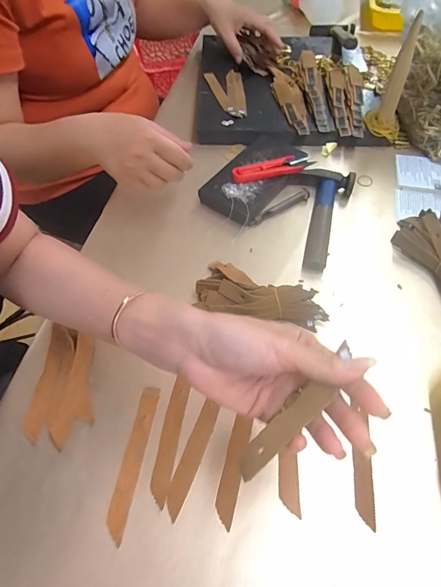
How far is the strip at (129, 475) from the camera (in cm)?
33.1
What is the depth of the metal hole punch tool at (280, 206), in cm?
49.9
